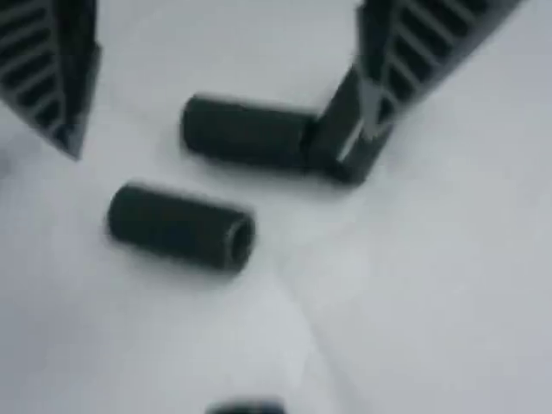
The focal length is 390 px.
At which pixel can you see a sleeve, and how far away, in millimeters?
(246, 129), 174 millimeters

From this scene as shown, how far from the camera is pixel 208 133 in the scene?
0.582 feet
